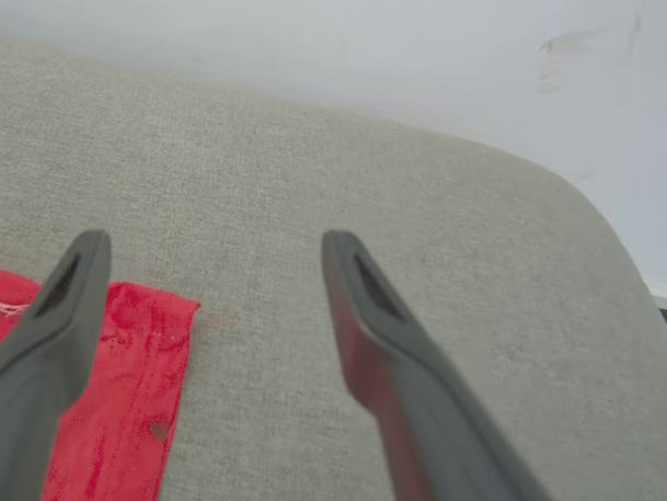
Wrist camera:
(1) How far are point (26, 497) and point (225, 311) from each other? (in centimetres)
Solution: 18.6 centimetres.
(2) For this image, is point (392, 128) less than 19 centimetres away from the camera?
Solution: No.
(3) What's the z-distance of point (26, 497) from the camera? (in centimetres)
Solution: 6.6 centimetres.
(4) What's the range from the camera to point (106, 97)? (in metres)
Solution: 0.338 metres.
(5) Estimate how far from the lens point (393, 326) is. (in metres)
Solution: 0.087 metres.
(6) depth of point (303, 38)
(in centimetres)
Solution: 55.4 centimetres.
